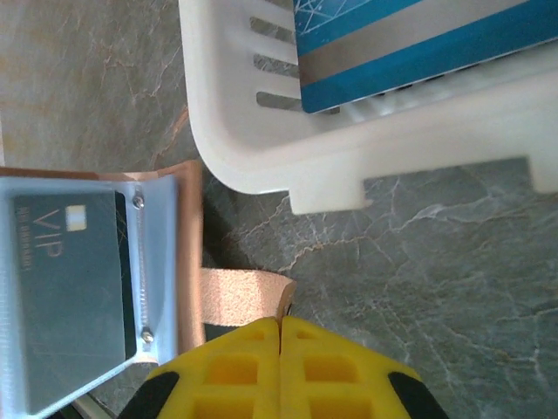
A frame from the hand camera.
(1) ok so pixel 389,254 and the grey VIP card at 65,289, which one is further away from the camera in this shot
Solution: The grey VIP card at 65,289
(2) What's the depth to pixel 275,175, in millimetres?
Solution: 61 millimetres
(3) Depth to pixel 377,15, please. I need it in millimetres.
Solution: 79 millimetres
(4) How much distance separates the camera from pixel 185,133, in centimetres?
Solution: 15.8 centimetres
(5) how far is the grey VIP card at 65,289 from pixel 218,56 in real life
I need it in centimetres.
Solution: 9.8 centimetres
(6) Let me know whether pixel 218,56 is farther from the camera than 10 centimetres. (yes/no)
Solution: No
